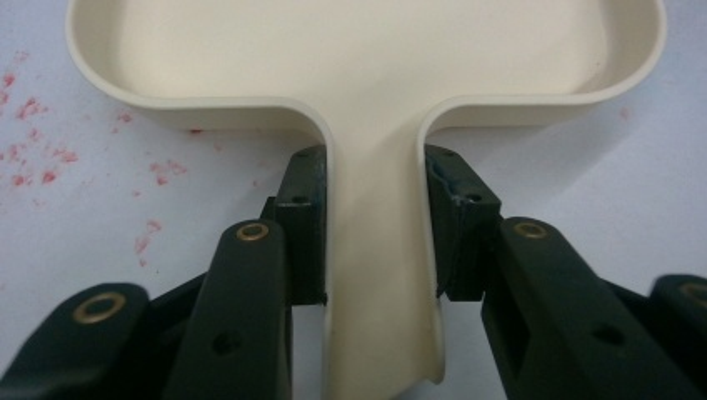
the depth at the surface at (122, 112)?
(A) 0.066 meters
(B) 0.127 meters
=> (B)
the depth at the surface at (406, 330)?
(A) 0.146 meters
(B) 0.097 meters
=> (B)
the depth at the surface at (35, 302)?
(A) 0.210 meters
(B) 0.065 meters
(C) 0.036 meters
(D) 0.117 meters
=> (D)
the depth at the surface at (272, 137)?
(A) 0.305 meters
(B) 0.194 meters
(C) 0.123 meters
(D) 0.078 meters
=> (C)
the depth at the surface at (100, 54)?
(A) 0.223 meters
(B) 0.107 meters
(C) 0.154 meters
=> (B)
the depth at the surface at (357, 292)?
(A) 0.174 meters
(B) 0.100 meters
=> (B)
